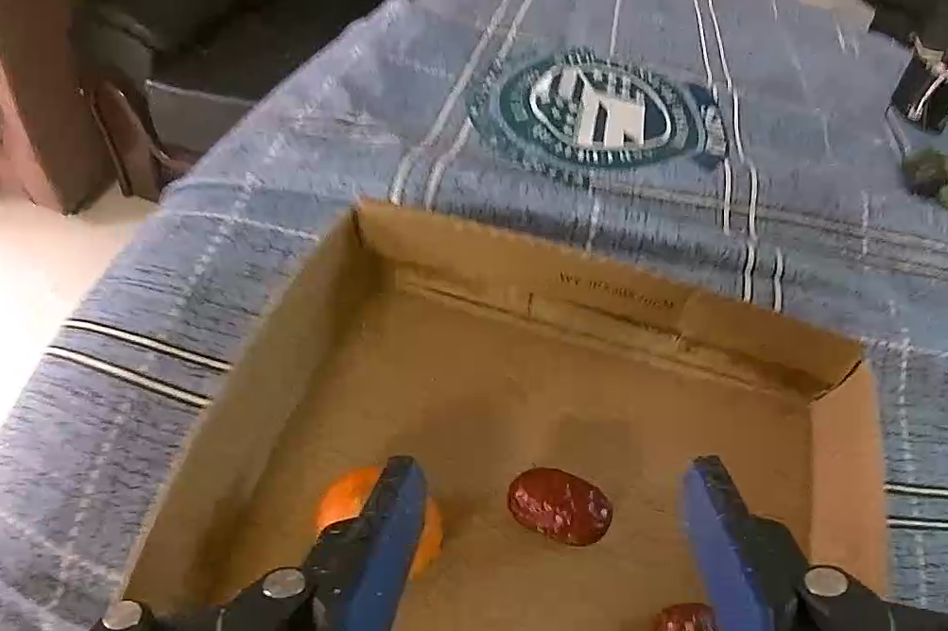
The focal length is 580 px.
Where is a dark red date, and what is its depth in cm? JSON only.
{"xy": [560, 505], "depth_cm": 16.5}
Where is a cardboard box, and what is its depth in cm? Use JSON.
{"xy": [456, 343], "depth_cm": 21.1}
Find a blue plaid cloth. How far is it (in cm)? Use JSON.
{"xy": [718, 139], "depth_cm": 32.1}
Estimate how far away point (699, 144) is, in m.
0.314
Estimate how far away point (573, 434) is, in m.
0.197
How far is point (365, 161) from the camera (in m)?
0.256
